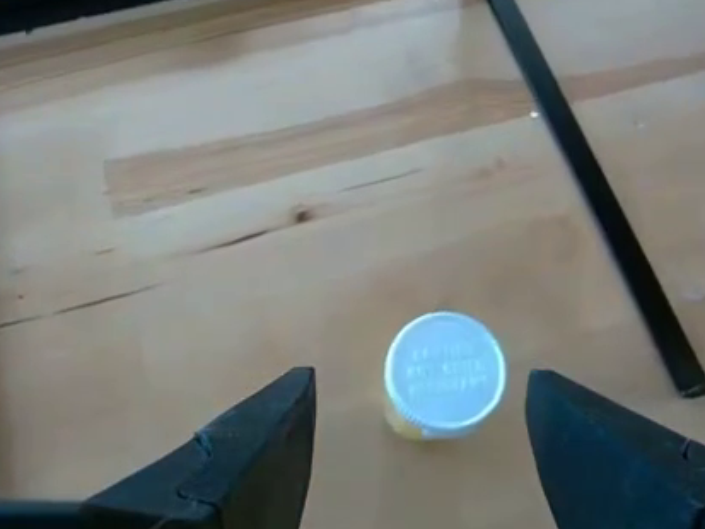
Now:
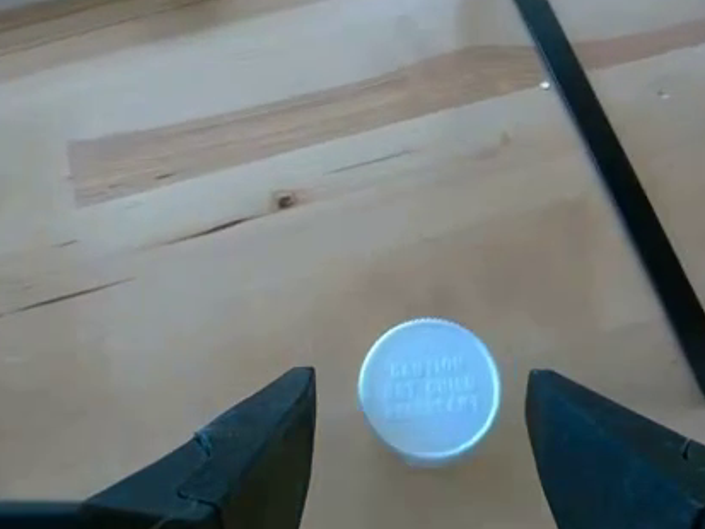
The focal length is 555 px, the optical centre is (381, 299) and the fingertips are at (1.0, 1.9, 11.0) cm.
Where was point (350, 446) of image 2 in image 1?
[360, 433]
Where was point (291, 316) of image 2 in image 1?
[306, 318]
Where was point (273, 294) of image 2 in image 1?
[291, 298]
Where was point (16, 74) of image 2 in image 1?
[53, 97]
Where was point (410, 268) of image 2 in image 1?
[414, 276]
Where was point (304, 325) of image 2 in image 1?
[318, 326]
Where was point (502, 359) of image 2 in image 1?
[506, 349]
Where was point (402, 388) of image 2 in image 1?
[423, 370]
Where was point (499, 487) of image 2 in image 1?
[499, 469]
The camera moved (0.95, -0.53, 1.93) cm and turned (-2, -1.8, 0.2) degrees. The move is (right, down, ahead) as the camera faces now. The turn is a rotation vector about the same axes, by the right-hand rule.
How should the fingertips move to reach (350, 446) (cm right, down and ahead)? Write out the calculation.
In image 1: (360, 433)
Lens distortion: small
Corrected for the turn = (360, 433) rotated by (2, 1.8, -0.2) degrees = (378, 413)
Parallax in y = 413 - 446 = -33 px
Pixels from centre = 413 - 299 = 114 px
Depth = (focal length * move down - pixels from centre * move ahead) / parallax = (555 * (-0.53) - 114 * 1.93) / (-33) = (-294.15 - 220.02) / (-33) = -514.17 / (-33) = 15.6 cm
Right of the camera = (x - centre x) * depth / focal length = (350 - 381) * 15.6 / 555 = -0.9 cm
Down from the camera = (y - centre y) * depth / focal length = (446 - 299) * 15.6 / 555 = 4.1 cm
Offset = (right, down, depth) - fingertips = (-0.9, 4.1, 15.6) - (1.0, 1.9, 11.0) = (-1.9, 2.2, 4.6) cm
Between the fingers? no
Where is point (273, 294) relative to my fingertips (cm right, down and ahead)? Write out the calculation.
In image 1: (291, 298)
Lens distortion: small
Corrected for the turn = (291, 298) rotated by (2, 1.8, -0.2) degrees = (309, 279)
Parallax in x = 309 - 273 = 36 px
Pixels from centre = 309 - 381 = -72 px
Depth = (focal length * move right - pixels from centre * move ahead) / parallax = (555 * 0.95 - (-72) * 1.93) / 36 = (527.25 - (-138.96)) / 36 = 666.21 / 36 = 18.5 cm
Right of the camera = (x - centre x) * depth / focal length = (273 - 381) * 18.5 / 555 = -3.6 cm
Down from the camera = (y - centre y) * depth / focal length = (294 - 299) * 18.5 / 555 = -0.2 cm
Offset = (right, down, depth) - fingertips = (-3.6, -0.2, 18.5) - (1.0, 1.9, 11.0) = (-4.6, -2.1, 7.5) cm
Between the fingers? no
